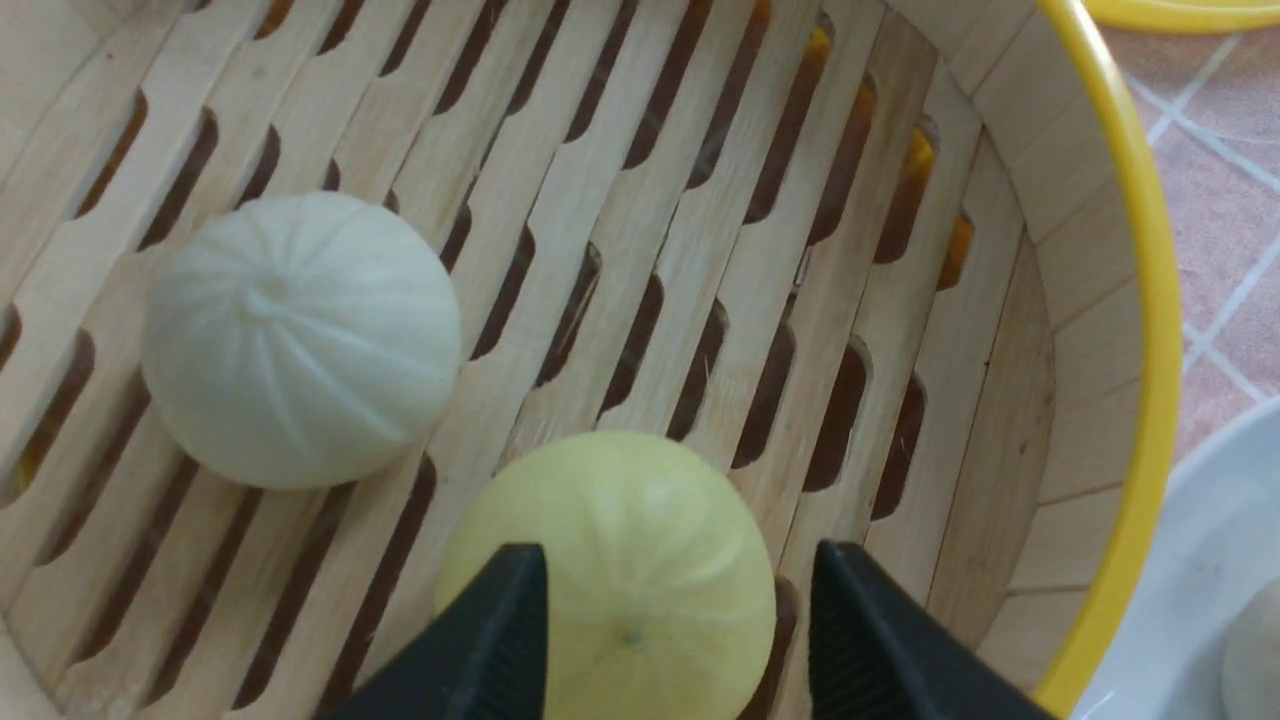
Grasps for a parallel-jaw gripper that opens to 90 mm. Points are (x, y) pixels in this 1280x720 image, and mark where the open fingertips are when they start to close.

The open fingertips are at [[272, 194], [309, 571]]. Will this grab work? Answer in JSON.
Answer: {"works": true}

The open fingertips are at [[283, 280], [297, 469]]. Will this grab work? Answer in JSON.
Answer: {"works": false, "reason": "too_narrow"}

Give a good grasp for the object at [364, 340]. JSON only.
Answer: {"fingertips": [[158, 508], [481, 235]]}

